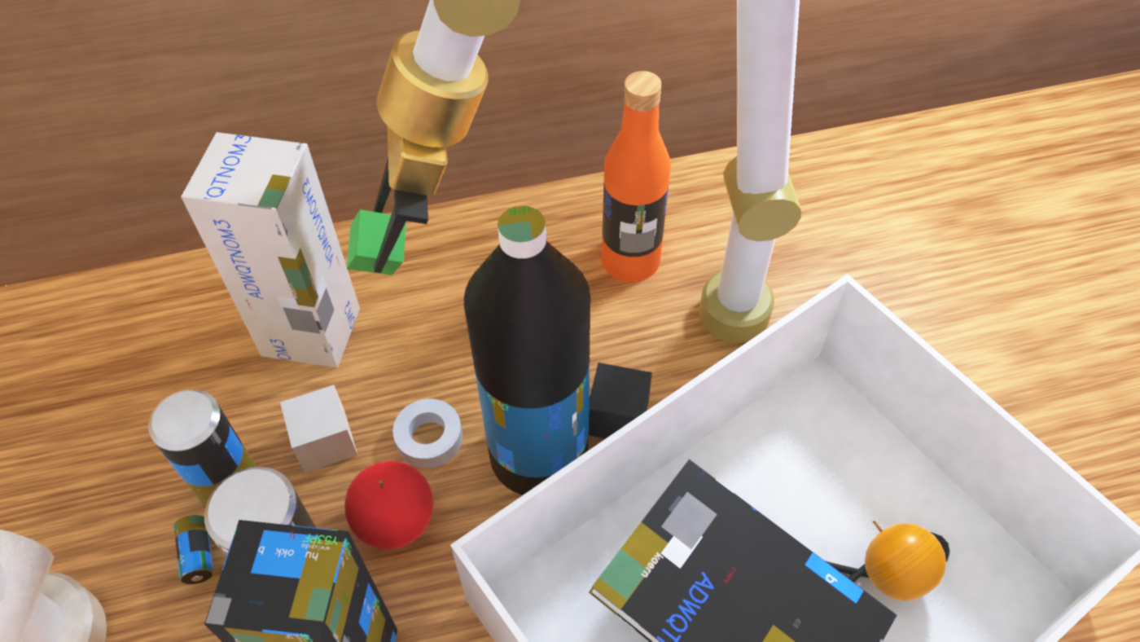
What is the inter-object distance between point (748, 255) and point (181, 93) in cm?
56.2

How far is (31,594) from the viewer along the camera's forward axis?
0.68m

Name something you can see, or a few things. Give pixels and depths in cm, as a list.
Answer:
- cube (370, 243): 76.4 cm

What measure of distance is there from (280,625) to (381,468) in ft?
0.73

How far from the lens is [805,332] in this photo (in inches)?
33.05

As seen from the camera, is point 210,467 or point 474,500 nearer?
point 210,467

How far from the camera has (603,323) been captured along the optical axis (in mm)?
938

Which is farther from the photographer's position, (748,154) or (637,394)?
(637,394)

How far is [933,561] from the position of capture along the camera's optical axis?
0.73 metres

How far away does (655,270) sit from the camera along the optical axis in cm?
97.1

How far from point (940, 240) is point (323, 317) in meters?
0.62

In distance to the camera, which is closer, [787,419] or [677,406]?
[677,406]

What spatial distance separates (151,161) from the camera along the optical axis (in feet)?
3.24

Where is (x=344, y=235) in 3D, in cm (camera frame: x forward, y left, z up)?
(100.4, 23.5, 8.9)

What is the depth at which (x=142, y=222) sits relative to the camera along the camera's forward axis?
3.448 feet

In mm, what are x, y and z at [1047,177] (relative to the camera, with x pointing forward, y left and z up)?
(1042, -516, 155)

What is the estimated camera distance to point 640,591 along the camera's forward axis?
2.265 ft

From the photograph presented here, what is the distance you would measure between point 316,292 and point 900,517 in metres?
0.53
